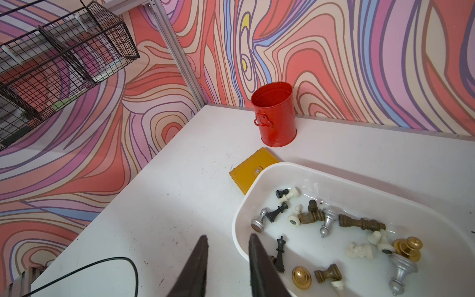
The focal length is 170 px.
Of the red cup at (x=271, y=99) and the small white pawn at (x=294, y=220), the one in front from the camera's view is the small white pawn.
The Euclidean distance from the red cup at (x=271, y=99) to the small white pawn at (x=294, y=220) measures 27.7 cm.
